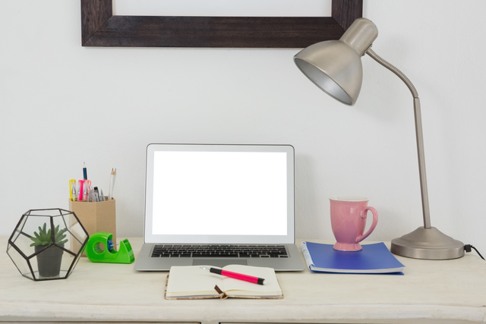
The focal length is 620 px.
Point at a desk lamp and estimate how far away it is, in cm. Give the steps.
Pixel: (346, 89)
Edge pixels: (335, 41), (442, 257)
Size in the image = sqrt((442 - 335)^2 + (257 - 41)^2) = 241 px
Real size: about 49.9 cm
Distance = focal length * real size / size in the image = 620 * 49.9 / 241 = 128.4 cm
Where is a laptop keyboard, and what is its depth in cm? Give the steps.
Pixel: (219, 250)
Edge pixels: (152, 252), (285, 252)
Size in the image = 285 - 152 = 133 px
Real size: about 28.3 cm
Distance = focal length * real size / size in the image = 620 * 28.3 / 133 = 131.9 cm
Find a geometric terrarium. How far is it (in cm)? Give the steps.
Pixel: (47, 243)
Edge pixels: (14, 262), (81, 224)
Size in the image = sqrt((81 - 14)^2 + (262 - 224)^2) = 77 px
Real size: about 14.7 cm
Distance = focal length * real size / size in the image = 620 * 14.7 / 77 = 118.4 cm
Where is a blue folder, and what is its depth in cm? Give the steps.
Pixel: (351, 259)
Edge pixels: (304, 256), (404, 265)
Size in the image = sqrt((404 - 304)^2 + (265 - 256)^2) = 100 px
Real size: about 20.7 cm
Distance = focal length * real size / size in the image = 620 * 20.7 / 100 = 128.3 cm
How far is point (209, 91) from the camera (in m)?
1.51
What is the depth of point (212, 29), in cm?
147.7
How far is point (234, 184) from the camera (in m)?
1.38
